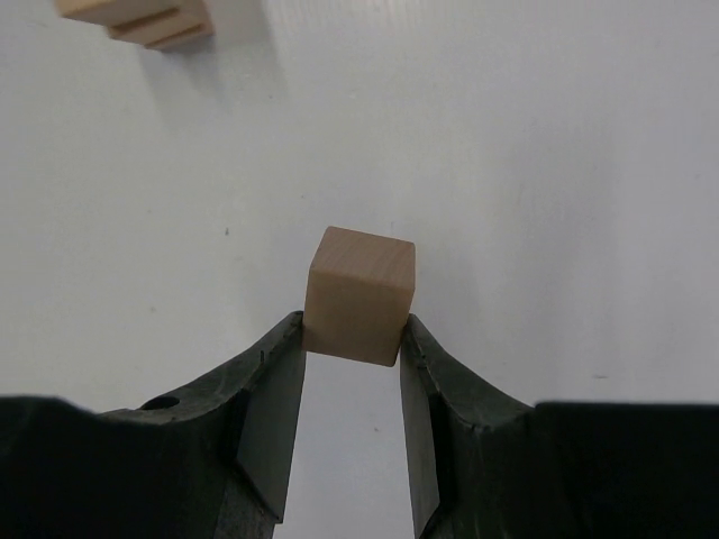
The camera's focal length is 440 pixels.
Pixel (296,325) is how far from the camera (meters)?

0.129 meters.

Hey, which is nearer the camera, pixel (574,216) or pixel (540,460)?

Pixel (540,460).

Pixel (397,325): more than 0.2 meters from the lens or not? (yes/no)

No.

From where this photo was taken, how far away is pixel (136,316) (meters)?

0.261 meters.

